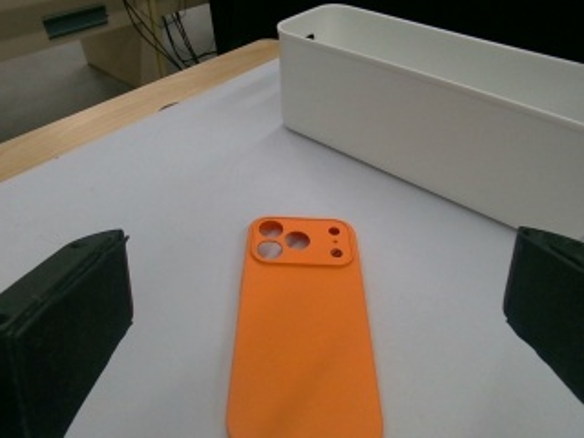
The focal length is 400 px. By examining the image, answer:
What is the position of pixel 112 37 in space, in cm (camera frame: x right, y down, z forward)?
(-74.1, -74.8, 159.2)

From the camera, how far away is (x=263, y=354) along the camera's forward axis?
20.8 cm

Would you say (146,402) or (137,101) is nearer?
(146,402)

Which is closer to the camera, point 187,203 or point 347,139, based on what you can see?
point 187,203

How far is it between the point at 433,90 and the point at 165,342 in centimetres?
23.6

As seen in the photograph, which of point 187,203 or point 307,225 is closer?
point 307,225

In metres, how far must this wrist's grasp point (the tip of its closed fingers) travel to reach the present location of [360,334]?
0.12

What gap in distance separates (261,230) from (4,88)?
1.90 m

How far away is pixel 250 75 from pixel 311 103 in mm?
156

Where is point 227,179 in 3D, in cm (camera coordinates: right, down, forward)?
(-5.4, -3.3, 32.9)

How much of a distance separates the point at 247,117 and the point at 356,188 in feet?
0.48

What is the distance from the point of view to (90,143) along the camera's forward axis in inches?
14.04

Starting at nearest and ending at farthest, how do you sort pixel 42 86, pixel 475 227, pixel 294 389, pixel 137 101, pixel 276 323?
pixel 294 389 → pixel 276 323 → pixel 475 227 → pixel 137 101 → pixel 42 86

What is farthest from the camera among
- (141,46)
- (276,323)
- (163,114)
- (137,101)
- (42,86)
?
(42,86)

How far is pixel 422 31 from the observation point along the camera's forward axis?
13.57 inches

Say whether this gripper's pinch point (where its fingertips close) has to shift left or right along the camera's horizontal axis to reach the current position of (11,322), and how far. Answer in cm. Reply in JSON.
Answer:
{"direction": "left", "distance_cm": 4.5}

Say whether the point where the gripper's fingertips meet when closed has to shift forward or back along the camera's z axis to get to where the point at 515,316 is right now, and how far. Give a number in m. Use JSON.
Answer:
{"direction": "back", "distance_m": 0.032}

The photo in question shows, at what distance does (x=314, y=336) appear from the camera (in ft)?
0.71

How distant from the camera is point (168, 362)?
0.21 meters

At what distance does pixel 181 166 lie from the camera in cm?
33.8

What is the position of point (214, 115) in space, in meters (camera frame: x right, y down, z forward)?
(-0.079, -0.105, 0.400)

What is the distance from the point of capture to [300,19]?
0.35m

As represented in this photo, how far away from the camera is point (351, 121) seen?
33.0 cm

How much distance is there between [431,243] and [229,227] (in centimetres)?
14.7

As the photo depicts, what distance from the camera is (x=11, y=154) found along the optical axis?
1.220 feet

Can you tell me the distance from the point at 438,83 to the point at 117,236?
0.25 metres

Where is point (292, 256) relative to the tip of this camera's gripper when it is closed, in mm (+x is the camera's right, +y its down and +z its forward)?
(-5, 17, 142)
